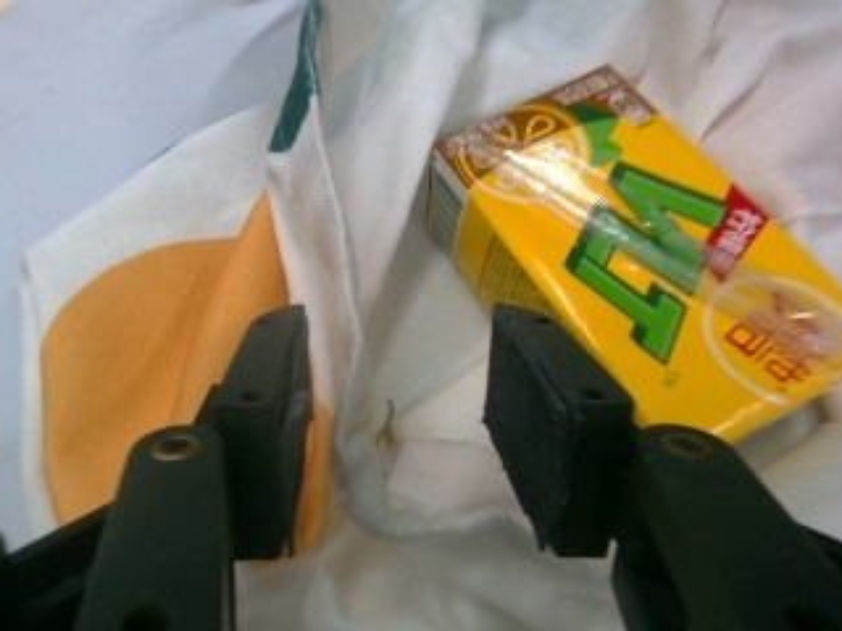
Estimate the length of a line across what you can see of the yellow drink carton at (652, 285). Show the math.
Real size: about 10.5 cm
Endpoints: (481, 123), (785, 410)
Size in the image = sqrt((785 - 481)^2 + (410 - 123)^2) = 418 px
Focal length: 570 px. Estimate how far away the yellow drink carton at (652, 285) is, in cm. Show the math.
Distance from the camera = focal length * real size / size in the image = 570 * 10.5 / 418 = 14.3 cm
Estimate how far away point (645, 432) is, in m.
0.071
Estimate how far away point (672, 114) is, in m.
0.196
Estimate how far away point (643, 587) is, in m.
0.067
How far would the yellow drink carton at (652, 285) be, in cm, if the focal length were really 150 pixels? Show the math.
Distance from the camera = focal length * real size / size in the image = 150 * 10.5 / 418 = 3.8 cm
